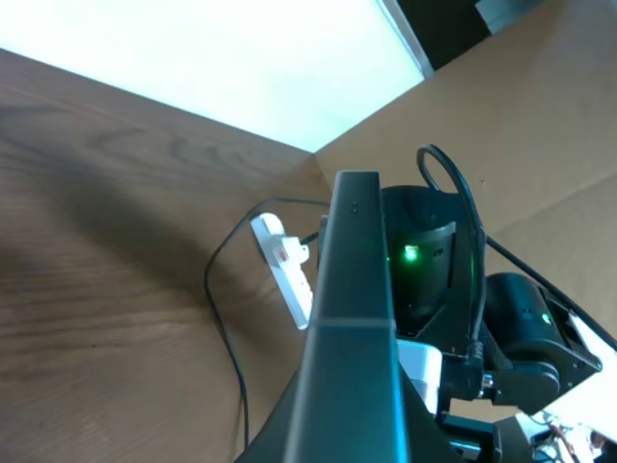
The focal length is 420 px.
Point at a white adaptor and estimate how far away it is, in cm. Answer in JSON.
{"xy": [286, 252], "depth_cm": 68.8}
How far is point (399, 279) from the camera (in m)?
0.224
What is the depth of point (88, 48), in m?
0.499
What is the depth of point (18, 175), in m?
0.398
